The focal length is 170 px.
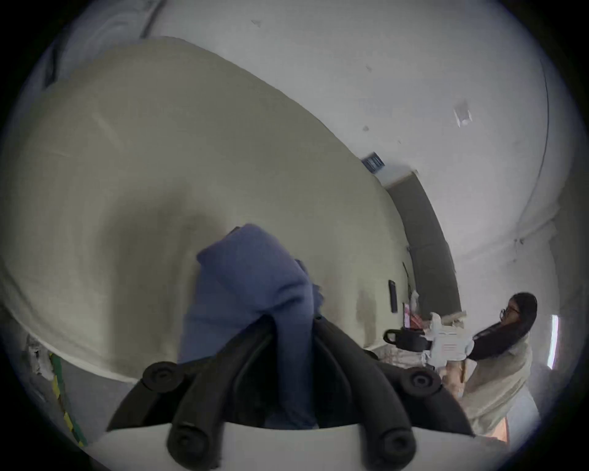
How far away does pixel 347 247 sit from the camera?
20.61 inches

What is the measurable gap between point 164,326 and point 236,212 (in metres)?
0.222

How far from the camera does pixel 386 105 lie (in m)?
0.809

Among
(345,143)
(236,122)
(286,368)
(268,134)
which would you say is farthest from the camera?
(345,143)

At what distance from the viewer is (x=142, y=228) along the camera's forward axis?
184 millimetres

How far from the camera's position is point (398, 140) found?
1.028m

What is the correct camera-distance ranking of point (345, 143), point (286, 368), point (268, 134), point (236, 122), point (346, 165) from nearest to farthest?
1. point (286, 368)
2. point (236, 122)
3. point (268, 134)
4. point (346, 165)
5. point (345, 143)

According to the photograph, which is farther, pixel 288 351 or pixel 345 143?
pixel 345 143

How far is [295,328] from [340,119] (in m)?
1.215

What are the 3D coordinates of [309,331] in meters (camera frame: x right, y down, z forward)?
(0.008, 0.052, 0.085)

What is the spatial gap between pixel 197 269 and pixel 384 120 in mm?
1313

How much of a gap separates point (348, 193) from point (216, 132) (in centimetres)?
54.5

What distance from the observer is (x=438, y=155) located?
1056 mm

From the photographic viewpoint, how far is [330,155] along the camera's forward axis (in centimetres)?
74.0

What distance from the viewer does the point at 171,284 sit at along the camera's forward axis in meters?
0.193

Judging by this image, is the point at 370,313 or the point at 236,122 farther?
the point at 370,313

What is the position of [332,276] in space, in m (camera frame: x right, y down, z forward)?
(0.095, 0.101, 0.425)

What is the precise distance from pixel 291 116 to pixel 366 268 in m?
0.703

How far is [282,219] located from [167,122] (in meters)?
0.340

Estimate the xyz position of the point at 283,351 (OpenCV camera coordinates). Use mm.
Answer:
(-6, 62, 80)

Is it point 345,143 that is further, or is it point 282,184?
point 345,143

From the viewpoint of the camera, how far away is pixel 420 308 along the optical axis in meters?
0.833

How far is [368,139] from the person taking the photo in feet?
3.462
